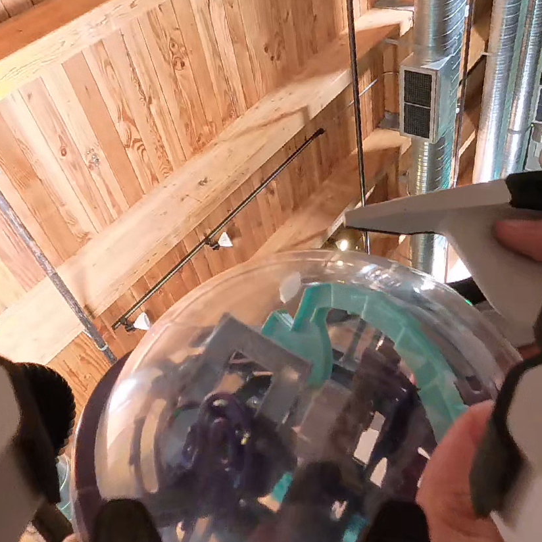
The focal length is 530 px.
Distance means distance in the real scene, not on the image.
distance from point (x=16, y=73) to point (x=193, y=221) is roughly 1.4 m
The distance between the camera and point (x=281, y=187) comes out to 4.5 m.
Seen from the camera, point (x=102, y=8) lies at a depth of 2.2 m.
A string stretched from point (x=211, y=418) to point (x=102, y=8) would measure 2.5 m.
